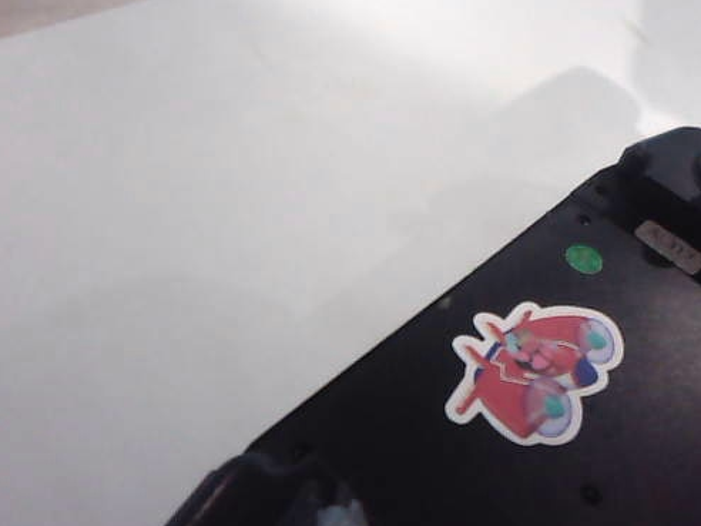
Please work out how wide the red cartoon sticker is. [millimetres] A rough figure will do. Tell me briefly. 34 mm or so.
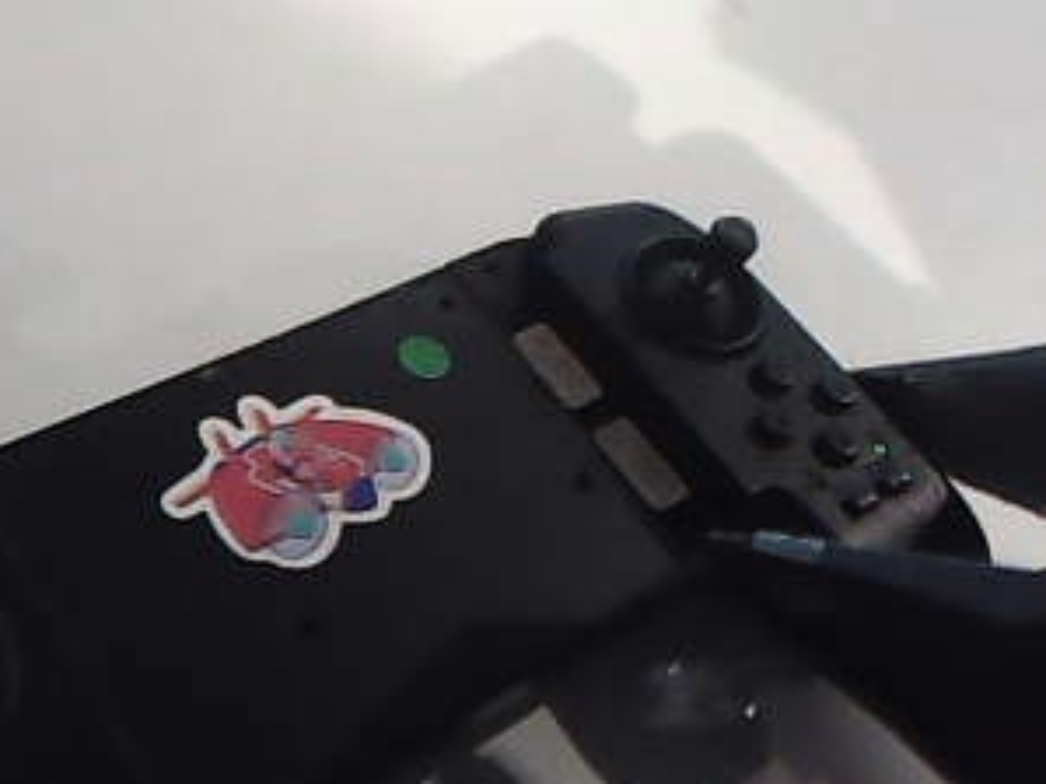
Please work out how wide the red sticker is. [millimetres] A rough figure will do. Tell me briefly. 38 mm or so.
